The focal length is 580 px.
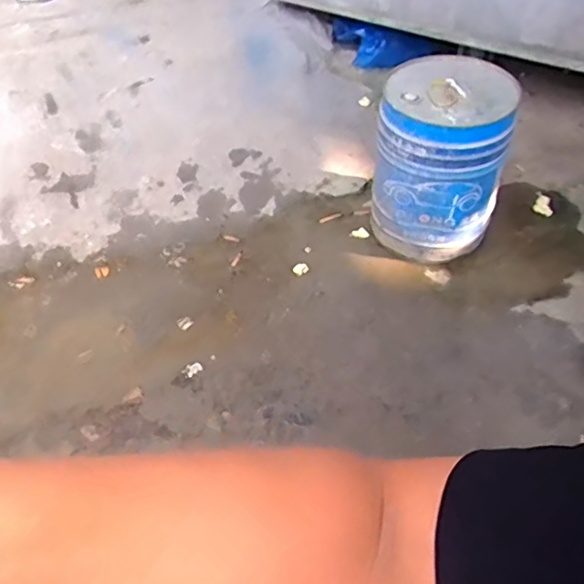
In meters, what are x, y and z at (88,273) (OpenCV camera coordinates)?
(-0.472, -0.044, 1.343)

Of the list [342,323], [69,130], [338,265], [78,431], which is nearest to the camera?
[78,431]

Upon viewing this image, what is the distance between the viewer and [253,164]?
1523 mm

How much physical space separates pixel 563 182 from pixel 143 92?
1.153m

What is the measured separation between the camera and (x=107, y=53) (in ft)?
5.600

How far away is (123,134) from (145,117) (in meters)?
0.083

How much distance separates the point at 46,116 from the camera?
5.159 ft

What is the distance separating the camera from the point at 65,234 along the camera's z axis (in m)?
1.404

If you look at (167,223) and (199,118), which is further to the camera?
(199,118)

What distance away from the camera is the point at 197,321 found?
121.8 cm

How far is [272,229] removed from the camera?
1.404 meters

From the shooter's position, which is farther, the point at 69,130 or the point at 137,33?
the point at 137,33

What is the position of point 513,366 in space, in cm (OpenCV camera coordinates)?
(41.4, 13.9, 108.1)

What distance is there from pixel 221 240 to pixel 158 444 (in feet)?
1.825

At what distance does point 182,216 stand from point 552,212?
0.909 metres

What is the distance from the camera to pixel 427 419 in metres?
0.951

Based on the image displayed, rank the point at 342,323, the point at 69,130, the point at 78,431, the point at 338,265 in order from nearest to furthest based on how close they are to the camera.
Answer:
the point at 78,431 → the point at 342,323 → the point at 338,265 → the point at 69,130

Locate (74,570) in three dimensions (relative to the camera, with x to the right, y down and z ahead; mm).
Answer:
(-70, 90, 186)

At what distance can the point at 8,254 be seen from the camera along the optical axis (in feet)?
4.479

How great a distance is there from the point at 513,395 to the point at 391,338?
0.820ft

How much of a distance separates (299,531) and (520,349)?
957 millimetres

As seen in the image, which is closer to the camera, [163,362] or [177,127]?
[163,362]

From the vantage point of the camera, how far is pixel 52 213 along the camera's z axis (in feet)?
4.683
